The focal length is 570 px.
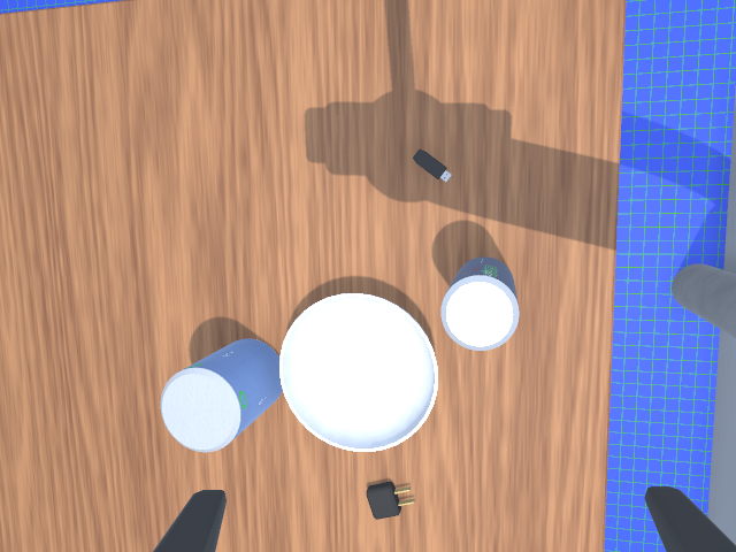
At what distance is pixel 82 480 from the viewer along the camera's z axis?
648 mm

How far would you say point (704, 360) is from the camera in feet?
3.602

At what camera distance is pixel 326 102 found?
529 mm

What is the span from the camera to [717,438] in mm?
1092

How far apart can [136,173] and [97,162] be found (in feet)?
0.152

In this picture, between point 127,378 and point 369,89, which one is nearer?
point 369,89

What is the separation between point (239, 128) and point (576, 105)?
0.308m

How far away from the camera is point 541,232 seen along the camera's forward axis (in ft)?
1.646

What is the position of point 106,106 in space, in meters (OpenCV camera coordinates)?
(-0.266, -0.172, 0.580)

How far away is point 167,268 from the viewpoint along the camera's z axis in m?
0.589

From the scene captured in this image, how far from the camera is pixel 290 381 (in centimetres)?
53.8

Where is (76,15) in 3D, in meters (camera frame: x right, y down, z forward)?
(-0.293, -0.262, 0.574)

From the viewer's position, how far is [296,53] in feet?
1.736

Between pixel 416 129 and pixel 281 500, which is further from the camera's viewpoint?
pixel 281 500

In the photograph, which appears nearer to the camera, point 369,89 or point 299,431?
point 369,89

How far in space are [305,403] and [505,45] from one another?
368 mm

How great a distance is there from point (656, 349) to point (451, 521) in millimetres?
744
